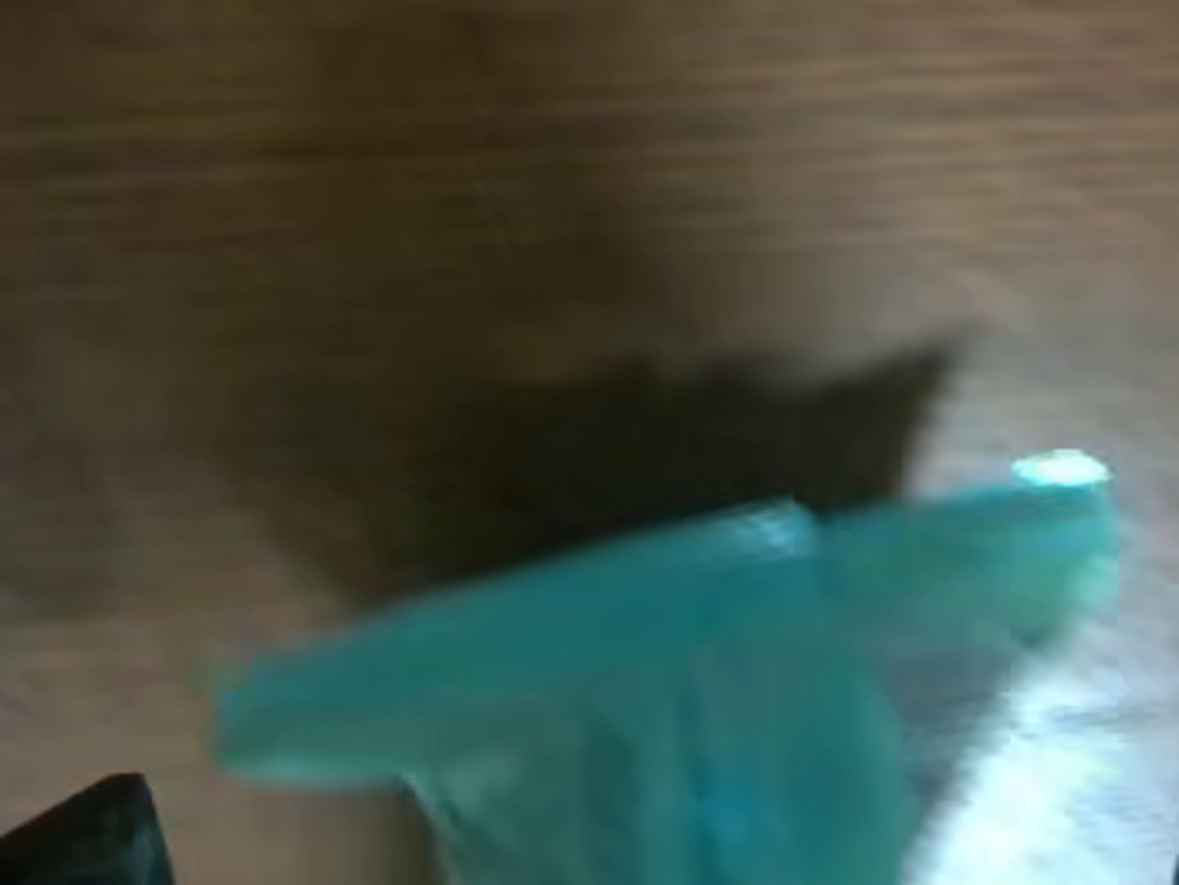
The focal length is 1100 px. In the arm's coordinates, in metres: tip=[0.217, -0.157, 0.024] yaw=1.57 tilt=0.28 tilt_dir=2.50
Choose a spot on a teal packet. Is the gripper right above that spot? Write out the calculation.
Teal packet: pixel (623, 704)
Where the gripper would land: (674, 835)
Offset right in the picture: about -0.004 m
Offset up in the picture: about 0.014 m
Picture right, in the arm's axes = (cos(yaw), sin(yaw)) = (cos(1.57), sin(1.57)) = (0.001, 1.000)
Picture up, in the arm's axes = (-sin(yaw), cos(yaw)) = (-1.000, 0.001)
Move = offset right * picture right + offset up * picture up = -0.004 * (0.001, 1.000) + 0.014 * (-1.000, 0.001) = (-0.014, -0.004) m
Target = tip + move = (0.217, -0.157) + (-0.014, -0.004) = (0.203, -0.161) m
Distance to move = sqrt((-0.014)^2 + (-0.004)^2) = 0.015 m
Lined up (within 0.02 m)? 0.015 < 0.02, so yes
